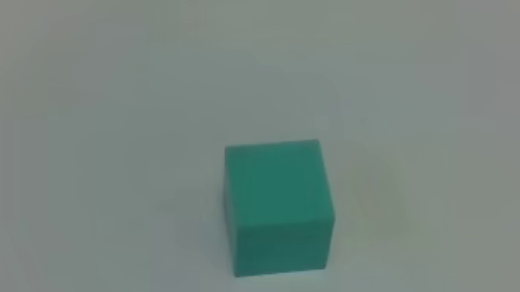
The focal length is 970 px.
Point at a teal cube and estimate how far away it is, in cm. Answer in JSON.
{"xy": [278, 207], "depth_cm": 38.5}
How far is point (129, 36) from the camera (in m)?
0.49
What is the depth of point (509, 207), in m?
0.44
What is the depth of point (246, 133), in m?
0.46
